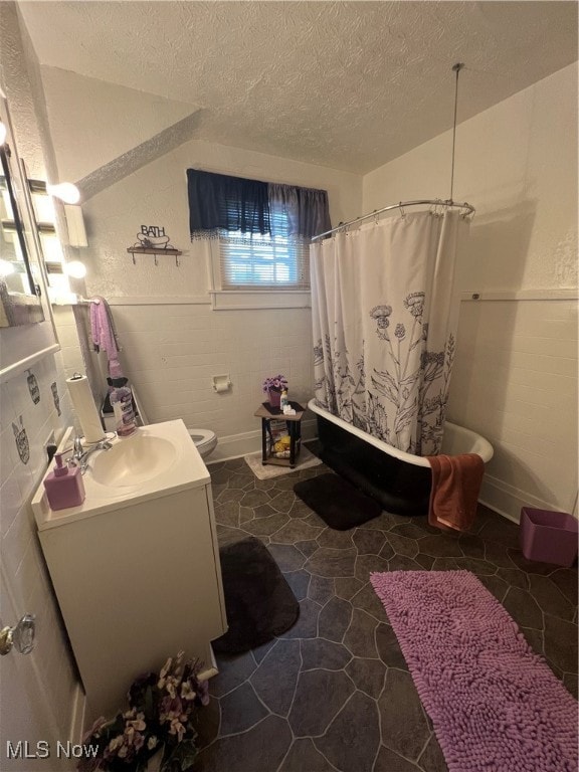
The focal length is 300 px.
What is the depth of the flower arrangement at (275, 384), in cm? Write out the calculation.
Edge pixels: (263, 383), (287, 383)
Actual span: about 21.7 cm
Span in pixels = 287 - 263 = 24 px
Distance from the camera = focal length * actual span / span in pixels = 300 * 21.7 / 24 = 271.2 cm
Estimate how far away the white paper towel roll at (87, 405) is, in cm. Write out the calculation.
Edge pixels: (73, 375), (96, 442)
Actual span: about 30.6 cm
Span in pixels = sqrt((96 - 73)^2 + (442 - 375)^2) = 71 px
Distance from the camera = focal length * actual span / span in pixels = 300 * 30.6 / 71 = 129.3 cm
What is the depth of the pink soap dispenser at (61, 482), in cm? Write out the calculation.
Edge pixels: (57, 452), (57, 511)
Actual span: about 17.4 cm
Span in pixels = 511 - 452 = 59 px
Distance from the camera = focal length * actual span / span in pixels = 300 * 17.4 / 59 = 88.5 cm
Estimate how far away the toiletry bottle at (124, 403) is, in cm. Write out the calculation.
Edge pixels: (117, 378), (127, 436)
Actual span: about 27.3 cm
Span in pixels = sqrt((127 - 117)^2 + (436 - 378)^2) = 59 px
Distance from the camera = focal length * actual span / span in pixels = 300 * 27.3 / 59 = 138.8 cm
